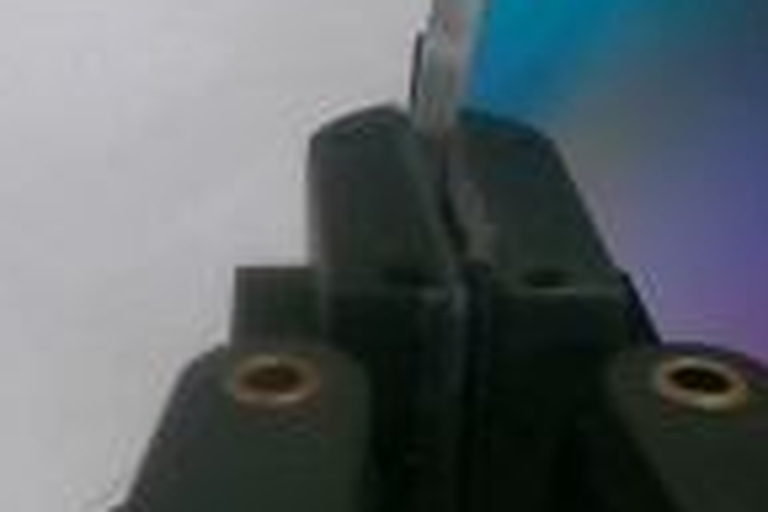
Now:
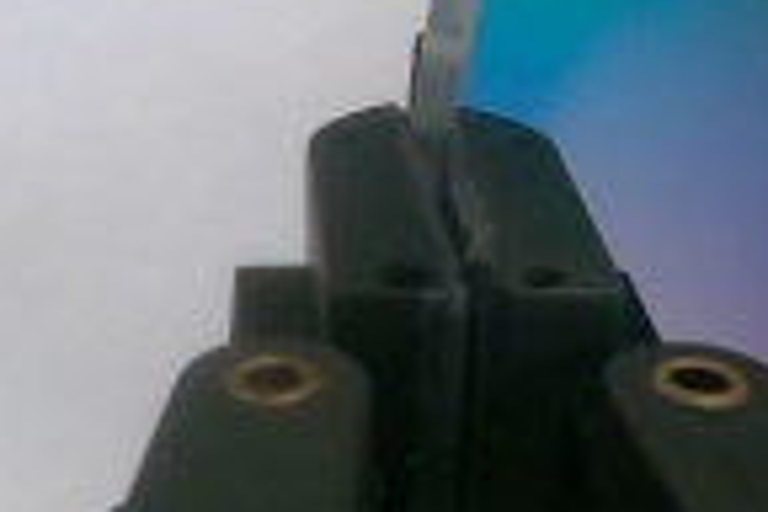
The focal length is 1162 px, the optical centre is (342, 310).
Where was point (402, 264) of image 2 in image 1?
on the gripper
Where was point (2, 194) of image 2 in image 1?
out of view
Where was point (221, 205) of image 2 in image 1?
out of view
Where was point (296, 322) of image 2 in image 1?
on the gripper
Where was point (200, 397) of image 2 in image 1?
on the gripper
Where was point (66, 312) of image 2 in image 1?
out of view
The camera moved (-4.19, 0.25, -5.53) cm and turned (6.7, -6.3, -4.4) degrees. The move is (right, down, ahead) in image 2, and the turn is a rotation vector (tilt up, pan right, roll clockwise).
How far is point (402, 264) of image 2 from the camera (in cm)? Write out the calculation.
Match in image 1: it moves with the camera, so can't triangulate
Estimated depth ≈ 9.3 cm
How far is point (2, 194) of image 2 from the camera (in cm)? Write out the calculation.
Match in image 1: out of view, so can't triangulate
Estimated depth ≈ 33.5 cm
